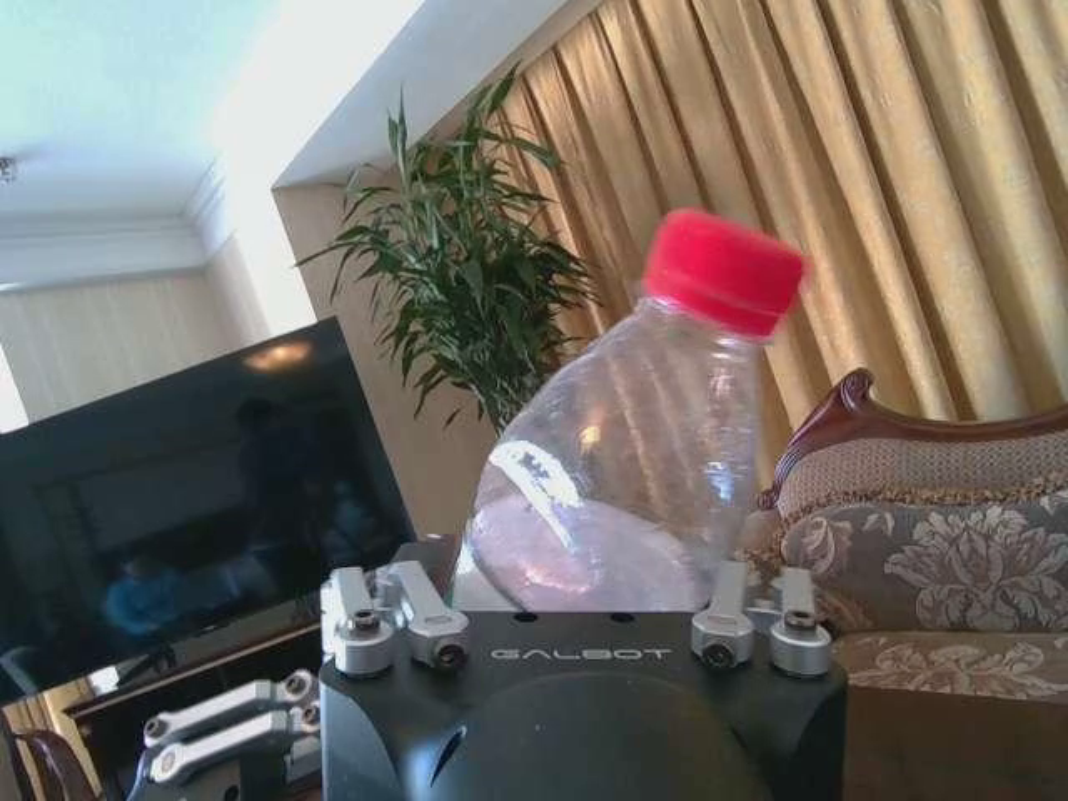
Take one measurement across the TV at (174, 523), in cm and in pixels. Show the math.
True size ≈ 88.8 cm
Endpoints: (128, 391), (211, 627)
Apparent size = √((211 - 128)² + (627 - 391)²) = 250 px
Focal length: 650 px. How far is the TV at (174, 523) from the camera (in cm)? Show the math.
Distance from the camera = focal length · true size / apparent size = 650 · 88.8 / 250 = 230.9 cm
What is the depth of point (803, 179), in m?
2.013
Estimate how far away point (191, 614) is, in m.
2.301
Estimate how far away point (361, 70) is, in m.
2.080
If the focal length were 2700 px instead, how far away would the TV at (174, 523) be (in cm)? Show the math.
Distance from the camera = focal length · true size / apparent size = 2700 · 88.8 / 250 = 959.0 cm
